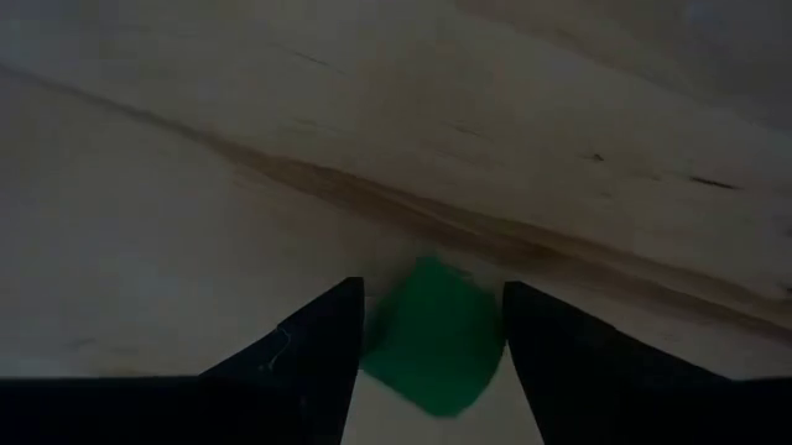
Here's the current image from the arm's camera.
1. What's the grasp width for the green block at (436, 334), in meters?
About 0.035 m.
